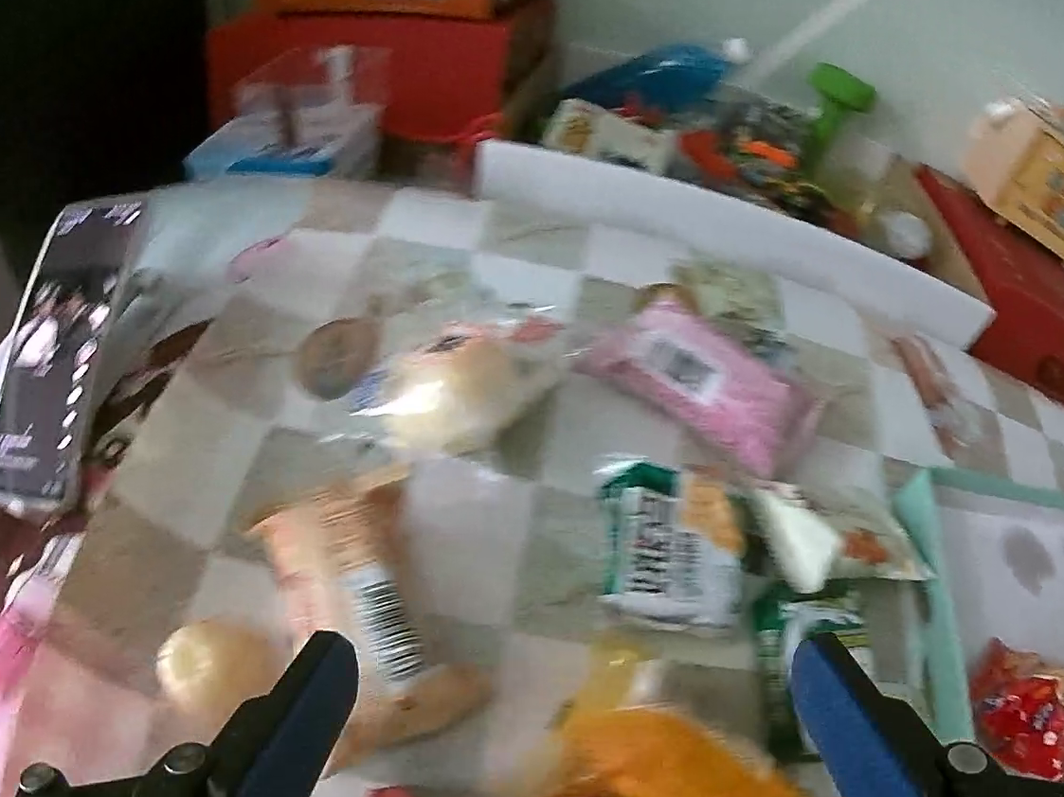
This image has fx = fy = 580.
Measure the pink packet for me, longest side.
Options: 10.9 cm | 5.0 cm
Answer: 10.9 cm
